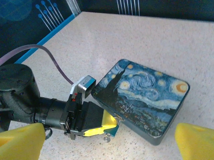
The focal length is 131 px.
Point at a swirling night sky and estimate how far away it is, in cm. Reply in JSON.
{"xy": [147, 96], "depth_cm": 26.1}
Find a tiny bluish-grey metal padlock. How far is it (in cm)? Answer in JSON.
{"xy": [112, 131], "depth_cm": 25.8}
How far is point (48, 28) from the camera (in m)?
0.750
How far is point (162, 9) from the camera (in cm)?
52.6
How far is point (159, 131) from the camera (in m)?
0.218
